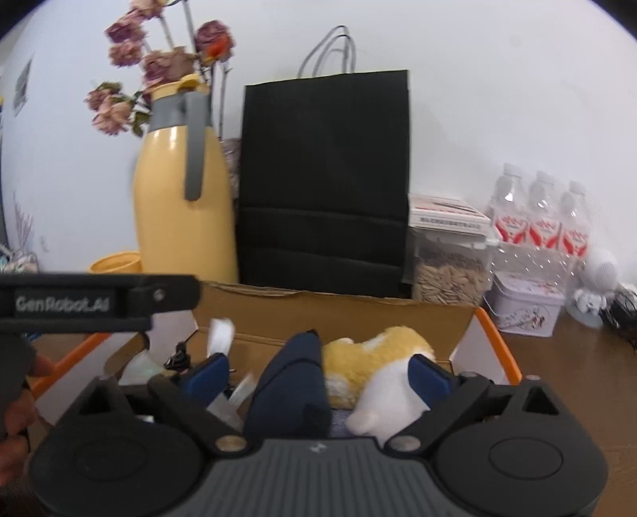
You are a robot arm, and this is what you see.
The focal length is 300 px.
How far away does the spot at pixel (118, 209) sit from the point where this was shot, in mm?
Roughly 705 mm
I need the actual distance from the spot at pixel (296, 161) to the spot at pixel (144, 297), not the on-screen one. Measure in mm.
Roughly 343 mm
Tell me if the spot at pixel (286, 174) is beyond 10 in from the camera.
Yes
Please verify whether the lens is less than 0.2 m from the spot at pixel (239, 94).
No
